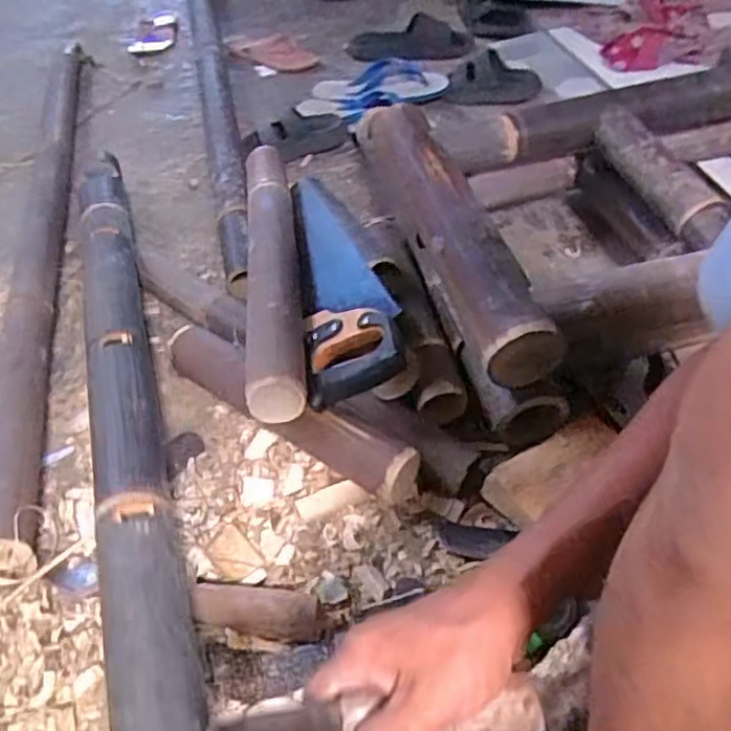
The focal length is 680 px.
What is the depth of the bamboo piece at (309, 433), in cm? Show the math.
Edges: (168, 343), (416, 488)
Physical span ≈ 32.0 cm
Apparent span = √((416 − 168)² + (488 − 343)²) = 287 px
Distance = focal length × physical span ÷ apparent span = 680 × 32.0 ÷ 287 = 75.8 cm
